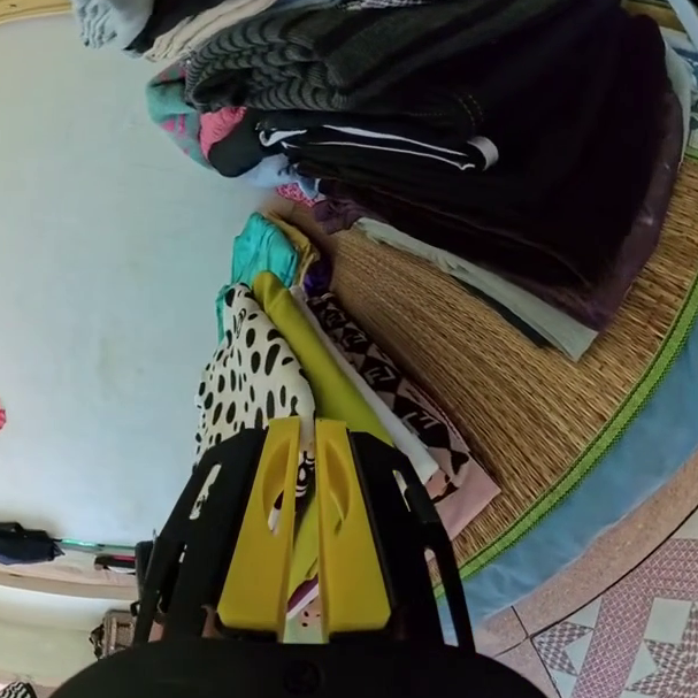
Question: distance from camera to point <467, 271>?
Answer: ~35.0 centimeters

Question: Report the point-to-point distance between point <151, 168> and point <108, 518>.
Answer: ~189.6 centimeters

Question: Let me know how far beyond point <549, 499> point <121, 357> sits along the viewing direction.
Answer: ~87.4 centimeters

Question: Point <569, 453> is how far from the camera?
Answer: ~25.7 centimeters

